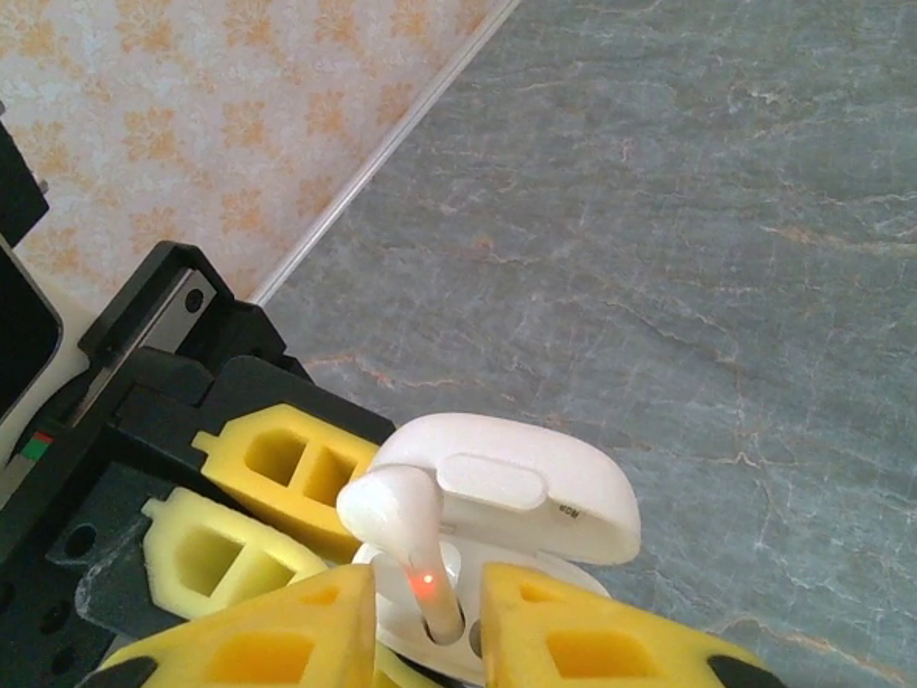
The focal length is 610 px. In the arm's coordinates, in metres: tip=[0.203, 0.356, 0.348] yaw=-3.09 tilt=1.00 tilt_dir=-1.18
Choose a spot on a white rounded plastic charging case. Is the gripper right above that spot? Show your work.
White rounded plastic charging case: at (529, 485)
Where the gripper would land: (429, 591)
Error right in the picture ≈ 0.018 m
Error up in the picture ≈ 0.014 m
Picture right, in the arm's axes = (cos(yaw), sin(yaw)) = (cos(-3.09), sin(-3.09)) = (-0.999, -0.052)
Picture up, in the arm's axes = (-sin(yaw), cos(yaw)) = (0.052, -0.999)
Move = error right * picture right + error up * picture up = 0.018 * (-0.999, -0.052) + 0.014 * (0.052, -0.999) = (-0.017, -0.015) m
New position = tip + move = (0.203, 0.356) + (-0.017, -0.015) = (0.186, 0.341) m
Distance to move = sqrt((-0.017)^2 + (-0.015)^2) = 0.023 m
Lined up (within 0.02 m)? 0.023 >= 0.02, so no
